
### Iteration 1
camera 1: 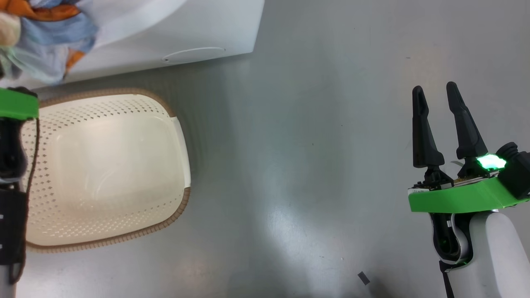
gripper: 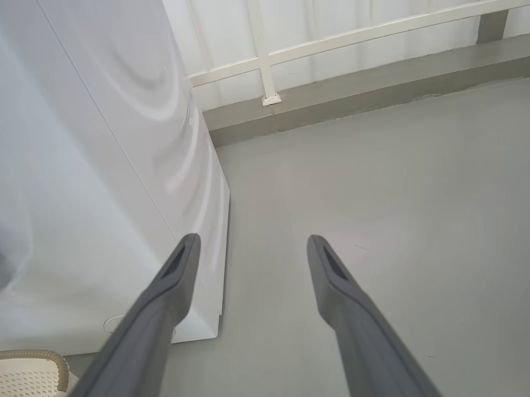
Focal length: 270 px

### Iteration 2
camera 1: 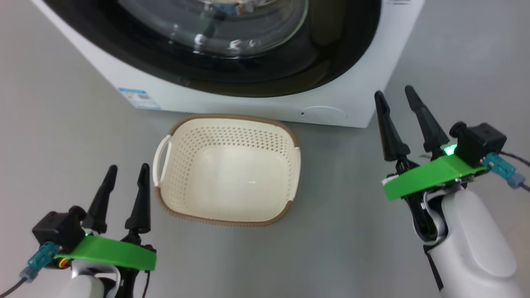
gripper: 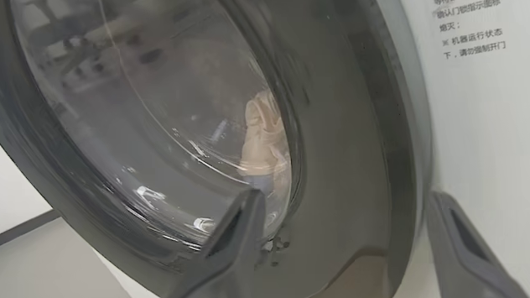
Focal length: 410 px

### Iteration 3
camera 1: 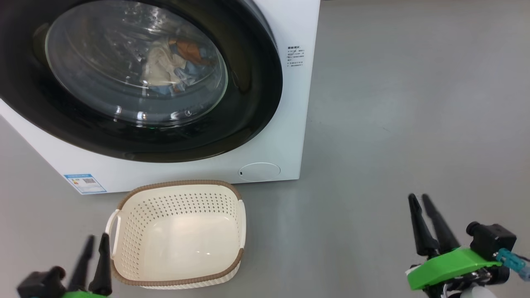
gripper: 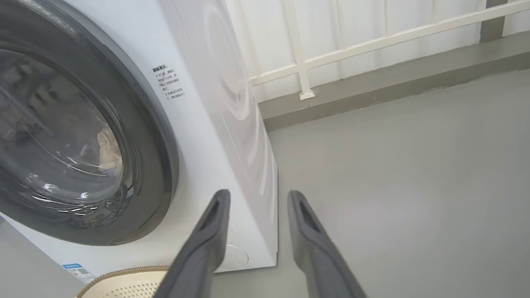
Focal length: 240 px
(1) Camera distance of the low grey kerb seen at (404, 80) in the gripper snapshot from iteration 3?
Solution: 101.1 centimetres
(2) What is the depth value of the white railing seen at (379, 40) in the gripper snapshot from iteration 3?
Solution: 100.1 centimetres
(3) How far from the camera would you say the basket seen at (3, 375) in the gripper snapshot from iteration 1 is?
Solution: 35.5 centimetres
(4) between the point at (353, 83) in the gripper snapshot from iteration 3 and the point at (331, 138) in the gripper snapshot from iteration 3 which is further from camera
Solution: the point at (353, 83) in the gripper snapshot from iteration 3
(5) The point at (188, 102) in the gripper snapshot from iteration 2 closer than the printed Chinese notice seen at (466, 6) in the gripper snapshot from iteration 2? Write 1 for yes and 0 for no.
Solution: 0
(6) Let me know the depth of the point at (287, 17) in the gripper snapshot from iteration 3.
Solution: 96.7 centimetres
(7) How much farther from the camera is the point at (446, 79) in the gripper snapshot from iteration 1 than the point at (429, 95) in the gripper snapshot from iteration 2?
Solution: 67.2 centimetres
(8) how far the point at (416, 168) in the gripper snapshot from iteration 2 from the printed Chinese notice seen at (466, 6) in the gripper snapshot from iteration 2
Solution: 7.9 centimetres
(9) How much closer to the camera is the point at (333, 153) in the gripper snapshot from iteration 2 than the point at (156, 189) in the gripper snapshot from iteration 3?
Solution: 15.1 centimetres
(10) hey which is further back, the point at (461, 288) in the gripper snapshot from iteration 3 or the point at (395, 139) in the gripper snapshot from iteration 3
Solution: the point at (395, 139) in the gripper snapshot from iteration 3
